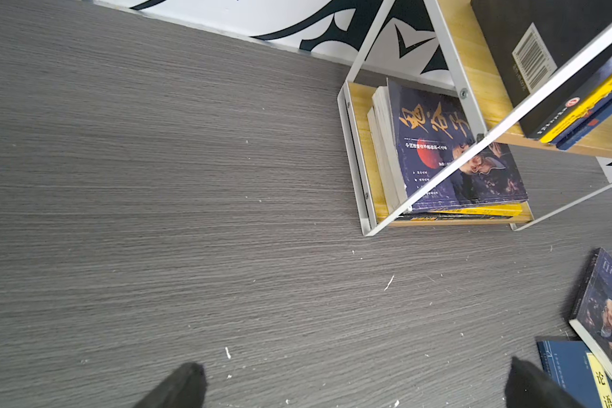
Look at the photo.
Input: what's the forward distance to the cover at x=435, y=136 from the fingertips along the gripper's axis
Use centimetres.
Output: Around 32 centimetres forward.
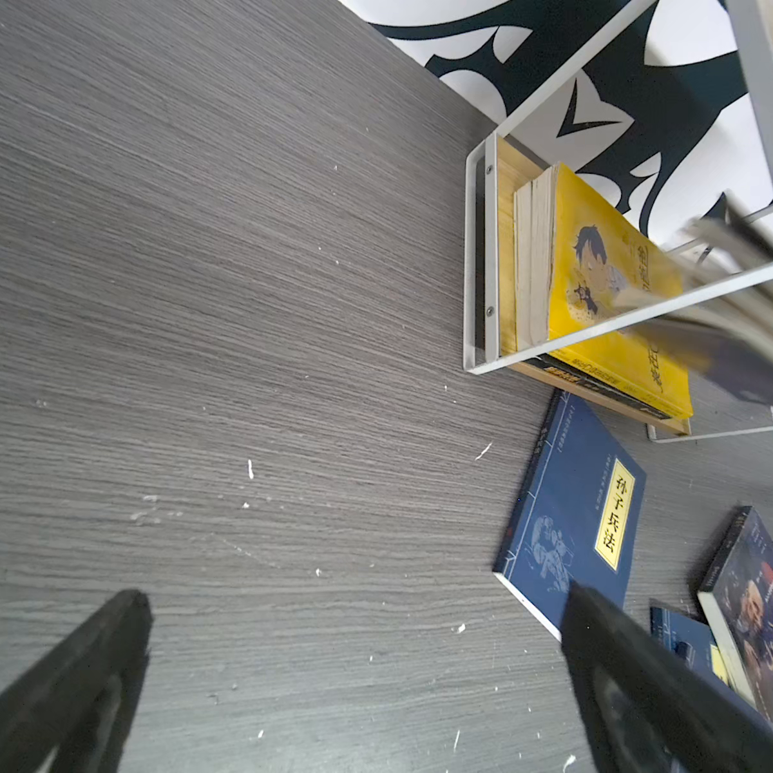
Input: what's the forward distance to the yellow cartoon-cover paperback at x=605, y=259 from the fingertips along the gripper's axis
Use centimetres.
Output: Around 29 centimetres forward.
